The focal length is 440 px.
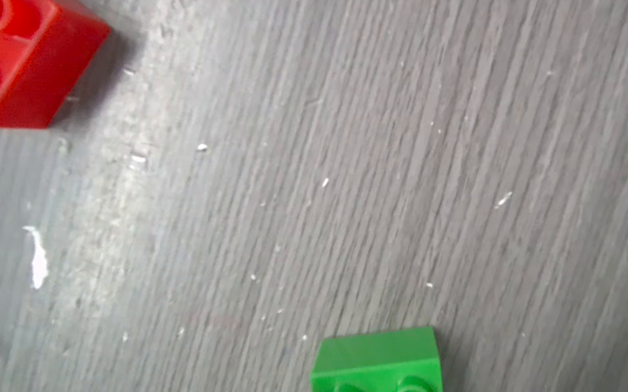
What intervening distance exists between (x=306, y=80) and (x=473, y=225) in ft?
0.19

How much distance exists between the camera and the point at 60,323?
0.14m

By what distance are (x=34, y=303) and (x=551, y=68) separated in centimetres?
15.2

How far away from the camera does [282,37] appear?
0.12 m

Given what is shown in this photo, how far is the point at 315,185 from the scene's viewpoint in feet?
0.41

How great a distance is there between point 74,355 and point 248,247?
0.183ft

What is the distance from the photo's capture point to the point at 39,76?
0.398 feet

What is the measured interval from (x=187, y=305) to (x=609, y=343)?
0.12 metres

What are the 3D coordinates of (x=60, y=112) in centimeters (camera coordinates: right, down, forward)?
(-6.4, -2.1, 13.5)

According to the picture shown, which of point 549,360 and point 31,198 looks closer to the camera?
point 549,360

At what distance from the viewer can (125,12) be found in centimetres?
12.8

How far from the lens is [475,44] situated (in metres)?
0.11

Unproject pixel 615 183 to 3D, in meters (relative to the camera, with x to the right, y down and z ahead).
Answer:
(0.082, -0.003, 0.107)

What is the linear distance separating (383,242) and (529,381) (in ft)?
0.19

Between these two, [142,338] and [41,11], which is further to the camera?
[142,338]

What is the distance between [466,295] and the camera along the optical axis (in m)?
0.12

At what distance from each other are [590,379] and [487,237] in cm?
4.9

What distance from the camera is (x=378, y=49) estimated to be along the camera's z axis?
0.12 m

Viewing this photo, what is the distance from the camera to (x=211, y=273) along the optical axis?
13.2 centimetres

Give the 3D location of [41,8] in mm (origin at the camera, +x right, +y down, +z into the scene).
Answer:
(-58, -39, 113)

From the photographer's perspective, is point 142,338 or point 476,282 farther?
point 142,338
